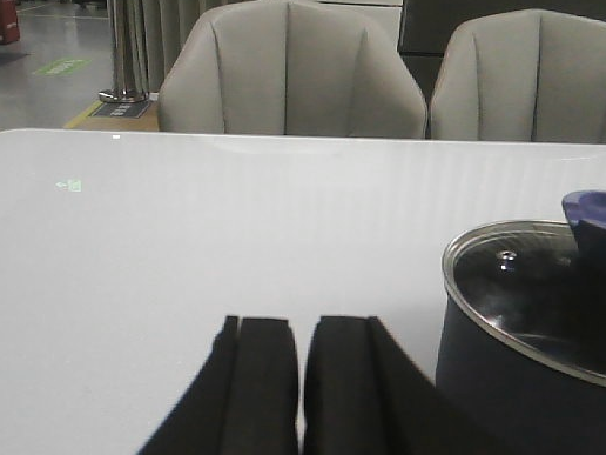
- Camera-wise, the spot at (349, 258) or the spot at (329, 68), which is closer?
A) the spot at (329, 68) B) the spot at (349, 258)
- B
